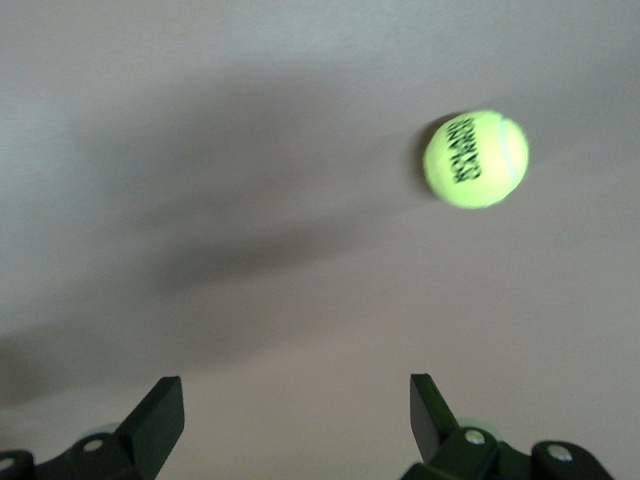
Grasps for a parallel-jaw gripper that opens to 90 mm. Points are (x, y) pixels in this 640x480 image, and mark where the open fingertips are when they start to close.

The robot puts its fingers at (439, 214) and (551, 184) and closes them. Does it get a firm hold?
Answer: No

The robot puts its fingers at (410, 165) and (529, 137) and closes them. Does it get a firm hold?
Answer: Yes

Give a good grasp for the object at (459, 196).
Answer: [[436, 210], [508, 101]]

